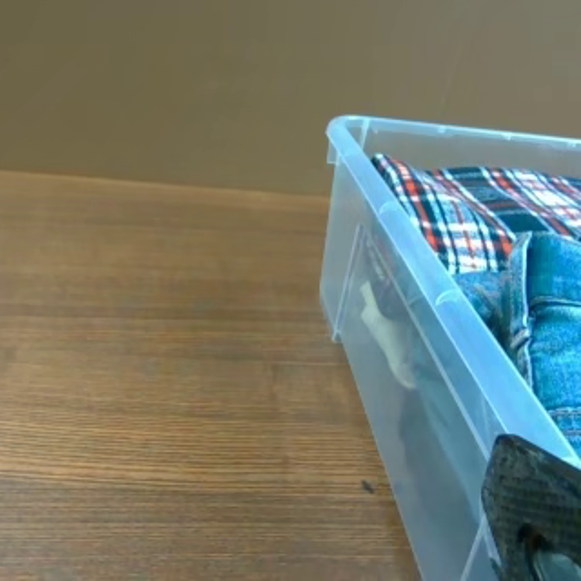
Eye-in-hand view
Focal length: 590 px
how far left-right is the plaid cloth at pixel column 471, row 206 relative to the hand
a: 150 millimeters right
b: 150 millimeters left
a

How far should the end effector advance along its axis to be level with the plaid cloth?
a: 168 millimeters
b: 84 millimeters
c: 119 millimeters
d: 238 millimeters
d

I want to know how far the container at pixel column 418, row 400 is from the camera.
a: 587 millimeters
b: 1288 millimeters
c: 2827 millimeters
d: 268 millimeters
d

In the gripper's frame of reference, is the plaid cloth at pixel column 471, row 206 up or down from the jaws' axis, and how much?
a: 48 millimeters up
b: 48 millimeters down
b

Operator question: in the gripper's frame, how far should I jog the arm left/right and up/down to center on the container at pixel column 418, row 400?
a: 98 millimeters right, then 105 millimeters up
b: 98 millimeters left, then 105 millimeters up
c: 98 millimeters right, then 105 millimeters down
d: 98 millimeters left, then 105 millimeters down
c

